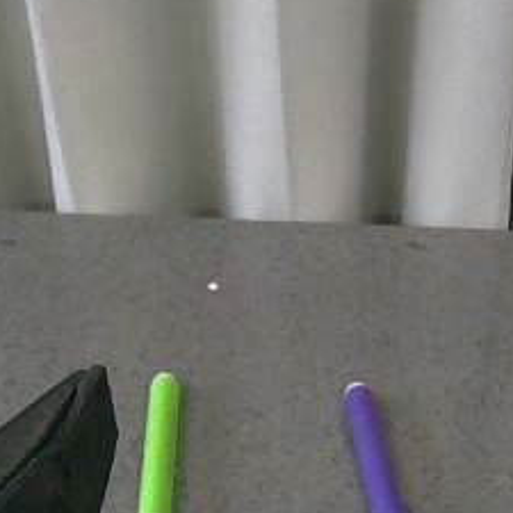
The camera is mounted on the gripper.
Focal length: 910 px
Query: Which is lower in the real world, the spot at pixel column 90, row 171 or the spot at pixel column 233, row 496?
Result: the spot at pixel column 233, row 496
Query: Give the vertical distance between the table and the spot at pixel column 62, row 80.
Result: 0.110 m
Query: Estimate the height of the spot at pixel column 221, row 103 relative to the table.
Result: 0.084 m
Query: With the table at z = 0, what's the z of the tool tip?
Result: 0.279 m
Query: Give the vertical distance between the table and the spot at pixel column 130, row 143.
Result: 0.053 m
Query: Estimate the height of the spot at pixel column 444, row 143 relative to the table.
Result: 0.069 m
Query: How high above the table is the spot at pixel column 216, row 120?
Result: 0.067 m
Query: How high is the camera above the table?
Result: 0.348 m
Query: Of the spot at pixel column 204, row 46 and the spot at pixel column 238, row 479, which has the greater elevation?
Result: the spot at pixel column 204, row 46
